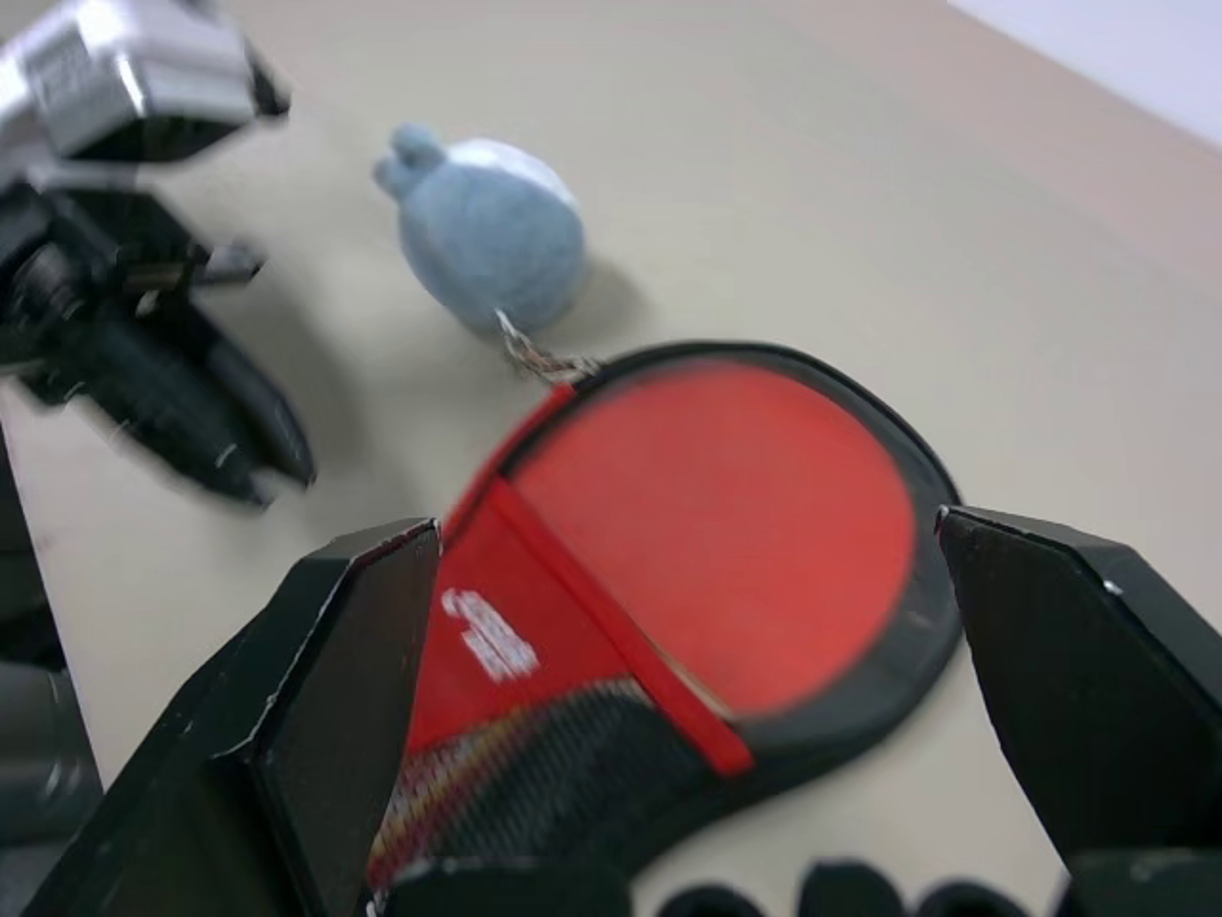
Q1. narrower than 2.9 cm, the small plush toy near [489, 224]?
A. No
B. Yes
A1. A

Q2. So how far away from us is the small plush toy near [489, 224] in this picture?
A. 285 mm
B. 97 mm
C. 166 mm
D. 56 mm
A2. A

